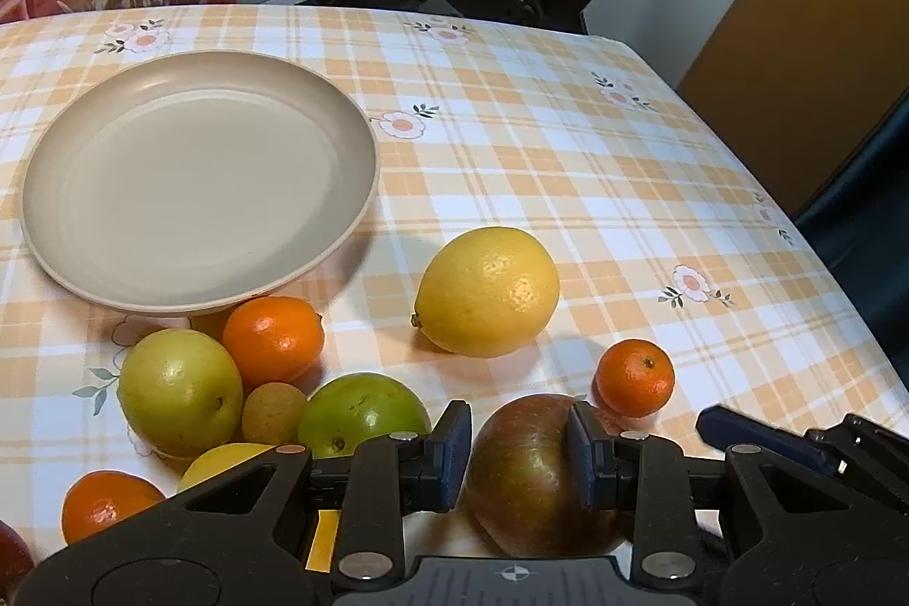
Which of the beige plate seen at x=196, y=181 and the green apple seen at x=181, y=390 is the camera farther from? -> the beige plate
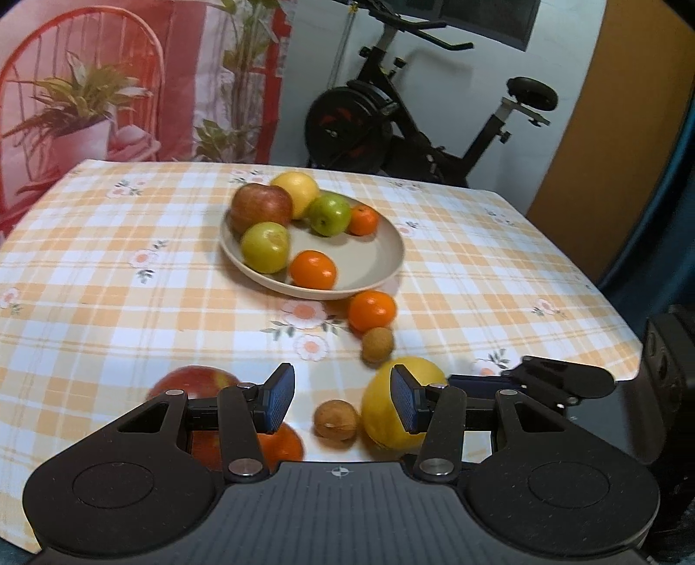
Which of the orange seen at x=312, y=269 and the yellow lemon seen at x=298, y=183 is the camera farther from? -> the yellow lemon
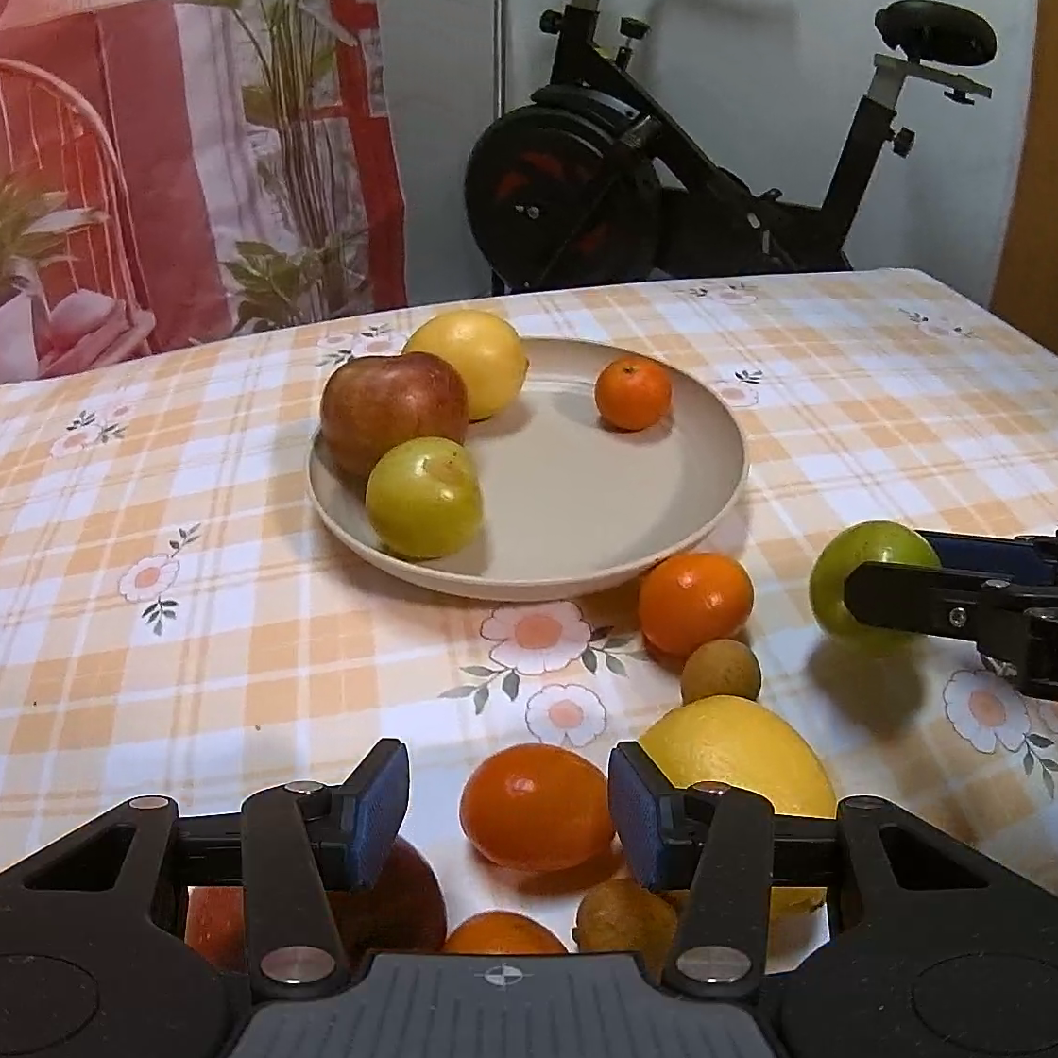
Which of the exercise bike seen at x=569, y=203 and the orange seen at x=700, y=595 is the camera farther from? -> the exercise bike
